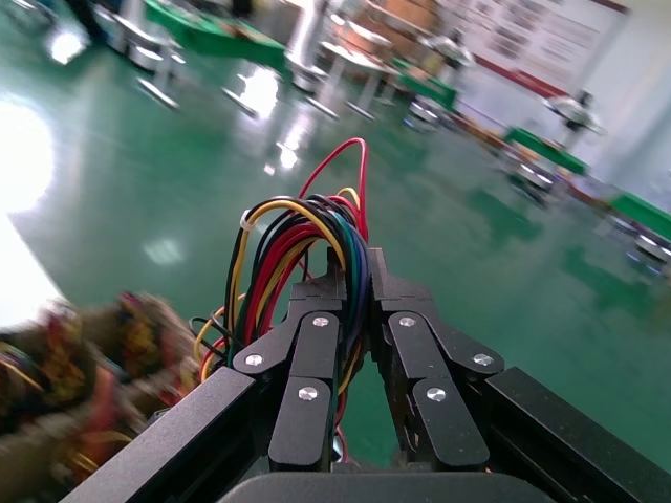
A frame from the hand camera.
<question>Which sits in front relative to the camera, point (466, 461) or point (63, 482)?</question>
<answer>point (466, 461)</answer>
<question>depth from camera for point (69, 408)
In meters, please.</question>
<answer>approximately 0.449 m</answer>
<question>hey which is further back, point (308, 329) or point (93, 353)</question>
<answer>point (93, 353)</answer>
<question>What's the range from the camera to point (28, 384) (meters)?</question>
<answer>approximately 0.414 m</answer>
